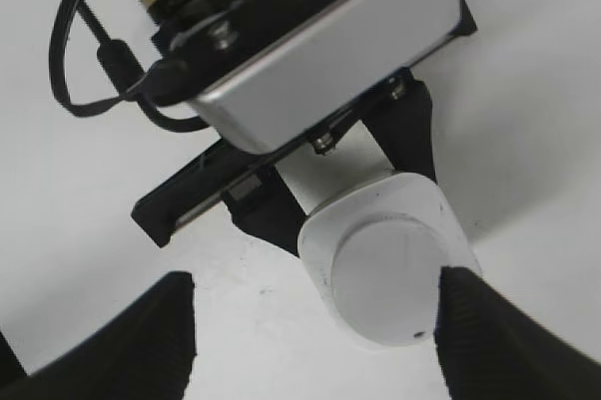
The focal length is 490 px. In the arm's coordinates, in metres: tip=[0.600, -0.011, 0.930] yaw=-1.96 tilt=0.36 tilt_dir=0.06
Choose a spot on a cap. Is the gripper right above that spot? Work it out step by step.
Cap: pixel (390, 264)
Where the gripper would land: (328, 279)
Offset right in the picture ≈ 0.018 m
Offset up in the picture ≈ 0.005 m
Picture right, in the arm's axes = (cos(yaw), sin(yaw)) = (cos(-1.96), sin(-1.96)) = (-0.379, -0.925)
Picture up, in the arm's axes = (-sin(yaw), cos(yaw)) = (0.925, -0.379)
Move = offset right · picture right + offset up · picture up = 0.018 · (-0.379, -0.925) + 0.005 · (0.925, -0.379) = (-0.002, -0.019) m
New position = tip + move = (0.600, -0.011) + (-0.002, -0.019) = (0.598, -0.030) m
Distance to move = √((-0.002)² + (-0.019)²) = 0.019 m
Lined up (within 0.02 m)? 0.019 < 0.02, so yes
